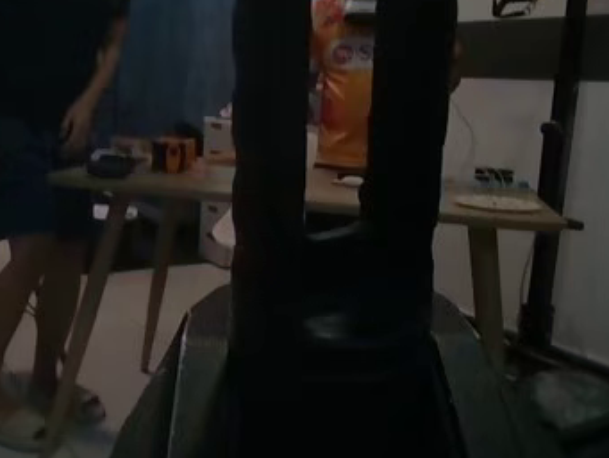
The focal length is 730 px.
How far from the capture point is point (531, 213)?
1498 millimetres

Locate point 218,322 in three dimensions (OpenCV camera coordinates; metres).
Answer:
(-0.010, 0.011, 0.085)

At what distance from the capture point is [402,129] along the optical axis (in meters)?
0.078

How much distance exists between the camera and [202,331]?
84 mm

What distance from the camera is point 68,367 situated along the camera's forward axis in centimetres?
165.5

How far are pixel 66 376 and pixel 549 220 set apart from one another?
42.99 inches

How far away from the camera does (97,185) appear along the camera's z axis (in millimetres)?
1577

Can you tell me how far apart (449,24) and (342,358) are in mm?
37

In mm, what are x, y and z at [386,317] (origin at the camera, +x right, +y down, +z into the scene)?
(9, 9, 81)

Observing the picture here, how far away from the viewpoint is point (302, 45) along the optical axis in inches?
2.73

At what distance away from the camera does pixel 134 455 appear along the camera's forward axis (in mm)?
72

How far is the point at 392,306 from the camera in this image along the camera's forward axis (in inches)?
3.21

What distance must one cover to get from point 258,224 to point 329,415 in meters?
0.022

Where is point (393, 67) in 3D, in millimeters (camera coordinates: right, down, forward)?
(9, -17, 76)

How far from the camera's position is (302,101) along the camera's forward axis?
7.1 cm

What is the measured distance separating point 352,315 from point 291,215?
0.013 meters
